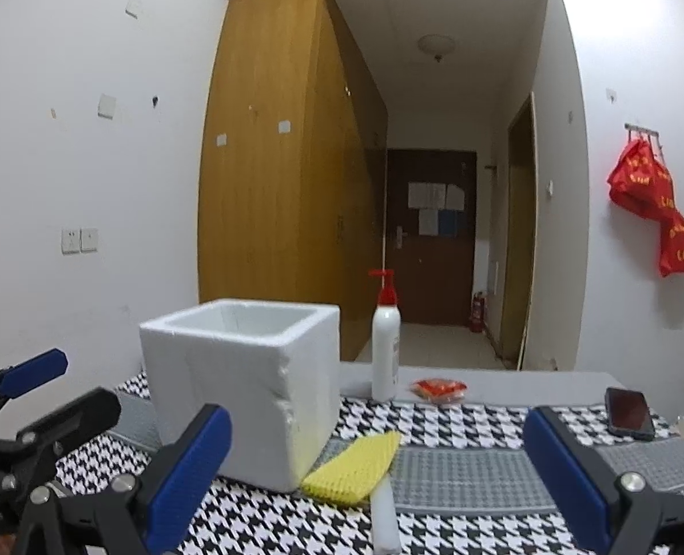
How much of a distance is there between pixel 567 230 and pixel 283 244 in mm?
1361

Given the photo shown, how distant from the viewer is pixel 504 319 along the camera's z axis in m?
2.73

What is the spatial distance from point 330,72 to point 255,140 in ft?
2.22

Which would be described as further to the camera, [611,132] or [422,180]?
[422,180]

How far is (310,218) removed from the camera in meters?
1.75

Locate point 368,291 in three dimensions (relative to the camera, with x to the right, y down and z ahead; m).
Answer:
(0.245, 0.129, 3.303)

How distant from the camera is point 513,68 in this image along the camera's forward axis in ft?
7.38

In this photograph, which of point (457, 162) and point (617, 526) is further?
point (457, 162)

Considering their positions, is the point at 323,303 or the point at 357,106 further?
the point at 357,106

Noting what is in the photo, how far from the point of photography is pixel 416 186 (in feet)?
12.78

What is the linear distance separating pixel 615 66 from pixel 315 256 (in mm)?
1833

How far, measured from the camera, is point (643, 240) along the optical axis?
3.549 ft

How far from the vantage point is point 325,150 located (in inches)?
74.46

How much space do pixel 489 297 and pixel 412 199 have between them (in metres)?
1.41

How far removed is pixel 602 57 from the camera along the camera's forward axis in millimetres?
1032

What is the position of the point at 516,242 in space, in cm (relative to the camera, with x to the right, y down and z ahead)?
(142.7, -31.5, 262.8)

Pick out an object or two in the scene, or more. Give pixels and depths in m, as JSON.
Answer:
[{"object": "dark phone", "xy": [629, 412], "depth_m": 0.365}, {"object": "white foam strip", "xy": [385, 512], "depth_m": 0.259}, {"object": "white pump bottle", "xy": [386, 352], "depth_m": 0.500}, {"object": "small red packet", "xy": [439, 390], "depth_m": 0.501}]

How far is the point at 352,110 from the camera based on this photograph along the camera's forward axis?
2343mm
